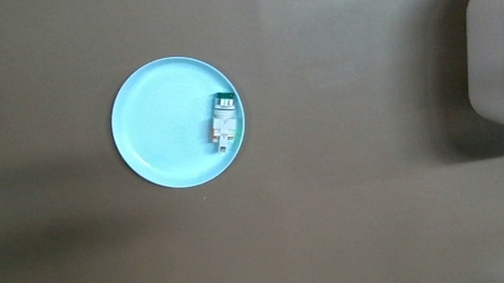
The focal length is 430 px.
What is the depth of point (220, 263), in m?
0.66
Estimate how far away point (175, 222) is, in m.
0.64
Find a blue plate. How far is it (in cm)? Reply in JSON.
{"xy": [162, 107], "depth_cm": 60.0}
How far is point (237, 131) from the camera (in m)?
0.60
